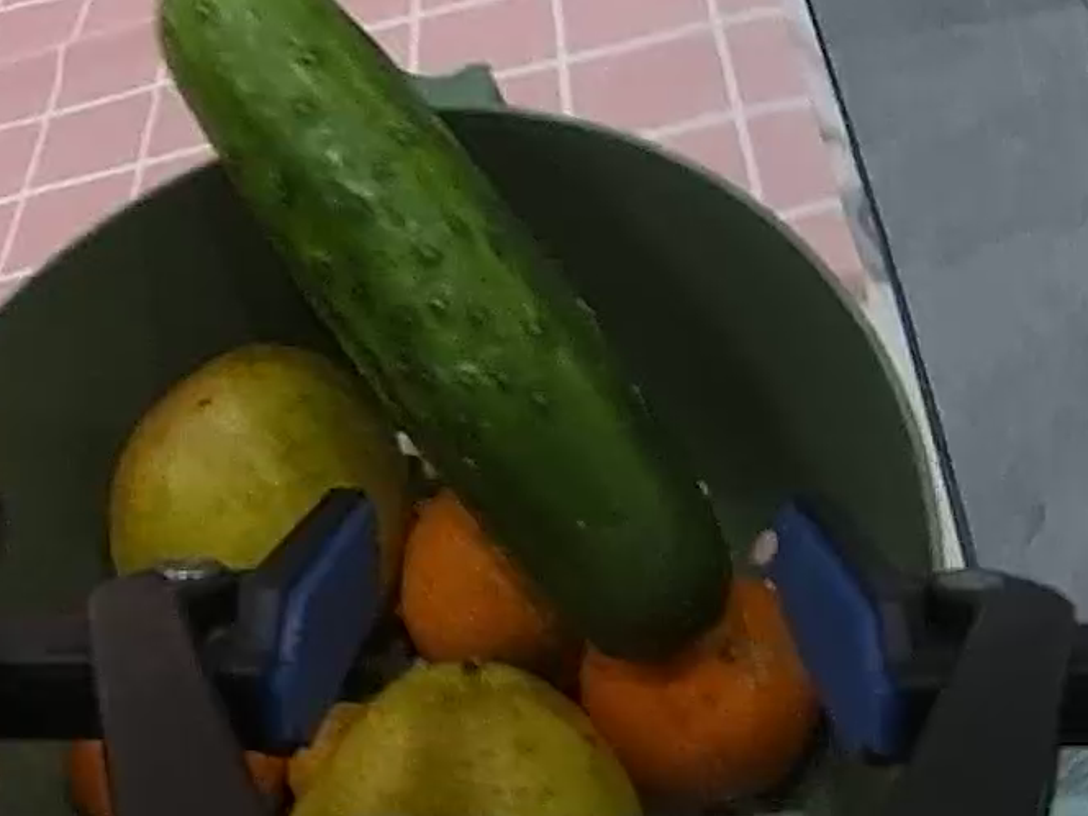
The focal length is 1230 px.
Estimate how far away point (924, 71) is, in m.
0.919
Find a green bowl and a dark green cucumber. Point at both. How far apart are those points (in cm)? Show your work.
Green bowl: at (764, 371), depth ≈ 21.6 cm
Dark green cucumber: at (446, 303), depth ≈ 18.9 cm
Gap across the image ≈ 5.5 cm
Depth gap = 21.6 - 18.9 = 2.7 cm
Distance = sqrt(gap across the image^2 + depth gap^2) = sqrt(5.5^2 + 2.7^2) = 6.1 cm
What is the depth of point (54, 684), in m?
0.083
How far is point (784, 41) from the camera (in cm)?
34.9
